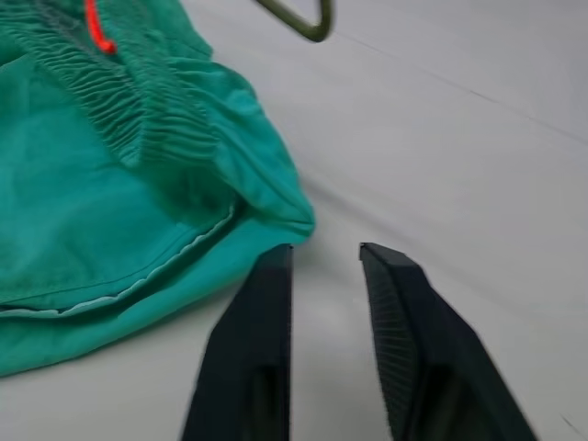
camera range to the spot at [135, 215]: 15.1 cm
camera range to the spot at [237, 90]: 15.5 cm
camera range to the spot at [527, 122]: 23.3 cm
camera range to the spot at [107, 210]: 15.0 cm
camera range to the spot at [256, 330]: 6.3 cm
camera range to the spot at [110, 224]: 14.8 cm
